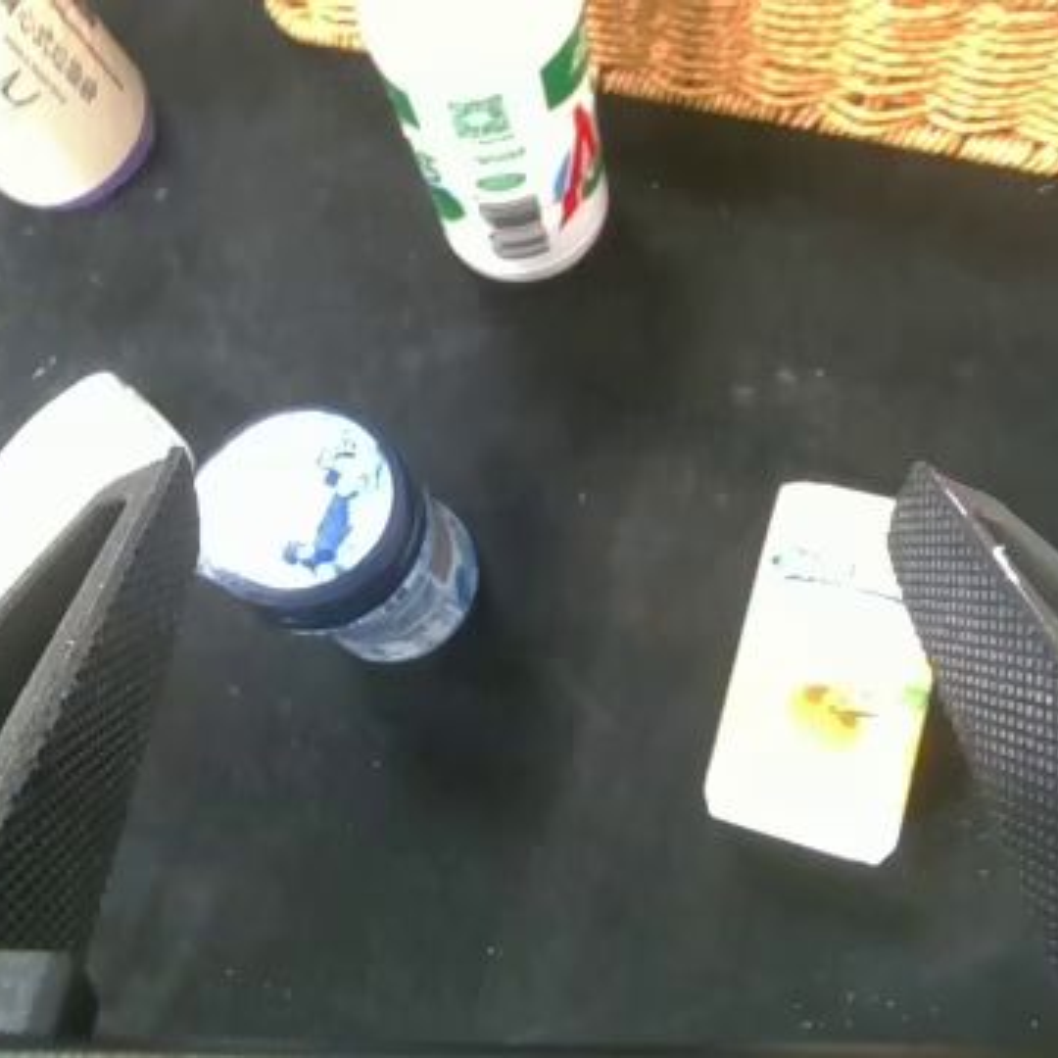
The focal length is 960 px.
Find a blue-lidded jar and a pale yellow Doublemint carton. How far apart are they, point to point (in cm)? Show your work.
Blue-lidded jar: at (333, 545), depth ~ 19.9 cm
Pale yellow Doublemint carton: at (827, 689), depth ~ 21.4 cm
Offset across the image ~ 11.3 cm
Depth offset = 21.4 - 19.9 = 1.5 cm
Total distance = sqrt(offset across the image**2 + depth offset**2) = sqrt(11.3**2 + 1.5**2) = 11.4 cm
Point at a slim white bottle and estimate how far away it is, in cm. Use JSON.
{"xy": [483, 60], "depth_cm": 20.8}
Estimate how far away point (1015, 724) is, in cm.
9.7
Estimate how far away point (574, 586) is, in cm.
26.7
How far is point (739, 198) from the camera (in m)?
0.283
